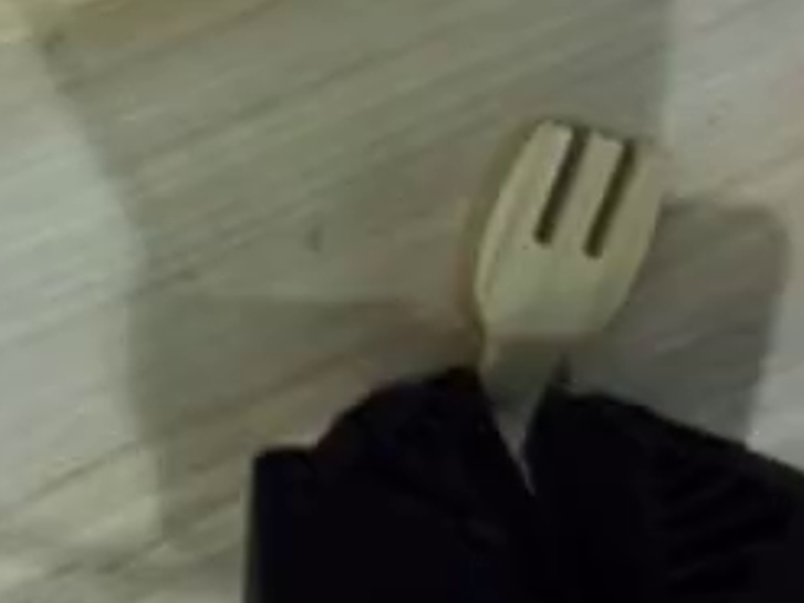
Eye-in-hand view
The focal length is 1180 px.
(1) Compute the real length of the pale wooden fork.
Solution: 5.0cm
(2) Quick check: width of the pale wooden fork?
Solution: 2.7cm
